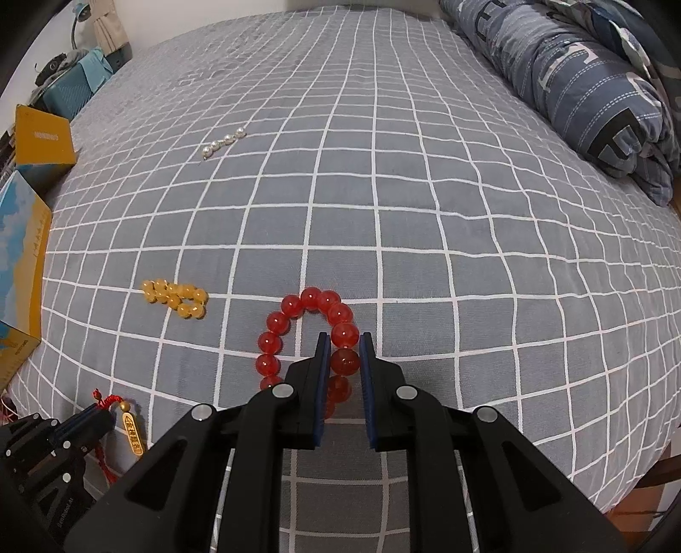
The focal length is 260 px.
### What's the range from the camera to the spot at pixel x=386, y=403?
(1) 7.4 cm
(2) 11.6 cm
(1)

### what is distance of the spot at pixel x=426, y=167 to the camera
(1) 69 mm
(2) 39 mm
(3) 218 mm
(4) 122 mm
(3)

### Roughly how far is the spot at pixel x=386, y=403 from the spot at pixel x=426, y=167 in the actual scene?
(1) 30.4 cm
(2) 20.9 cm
(2)

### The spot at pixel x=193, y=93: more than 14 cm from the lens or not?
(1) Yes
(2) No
(1)

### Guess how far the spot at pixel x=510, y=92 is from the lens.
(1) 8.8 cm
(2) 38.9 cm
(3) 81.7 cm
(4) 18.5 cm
(2)

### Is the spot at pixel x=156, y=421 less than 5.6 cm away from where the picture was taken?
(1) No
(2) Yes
(1)

